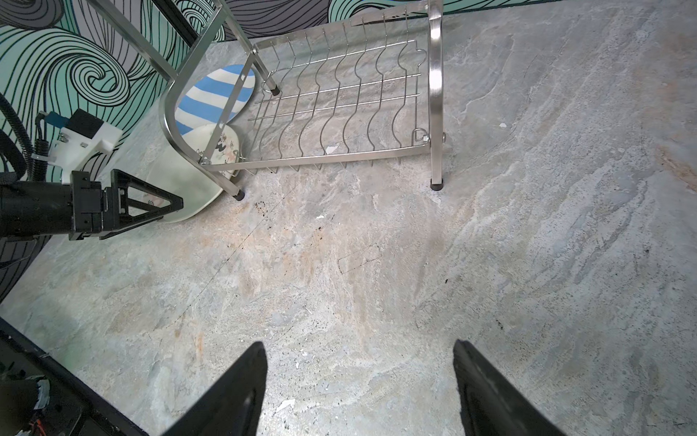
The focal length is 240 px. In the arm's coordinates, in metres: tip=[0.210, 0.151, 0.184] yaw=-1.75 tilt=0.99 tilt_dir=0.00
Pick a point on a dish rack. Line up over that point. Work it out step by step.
Dish rack: at (349, 100)
Where the gripper would land: (402, 355)
Error right in the picture ~ -0.058 m
Error up in the picture ~ 0.367 m
Picture right, in the arm's axes = (cos(yaw), sin(yaw)) = (cos(-1.75), sin(-1.75)) = (-0.178, -0.984)
Picture up, in the arm's axes = (-sin(yaw), cos(yaw)) = (0.984, -0.178)
Move = error right * picture right + error up * picture up = -0.058 * (-0.178, -0.984) + 0.367 * (0.984, -0.178) = (0.371, -0.008) m
Target = tip + move = (0.210, 0.151) + (0.371, -0.008) = (0.581, 0.143) m
Length of the move = sqrt(0.371**2 + (-0.008)**2) = 0.371 m
Lined up to begin with (within 0.02 m)? 0.371 >= 0.02, so no
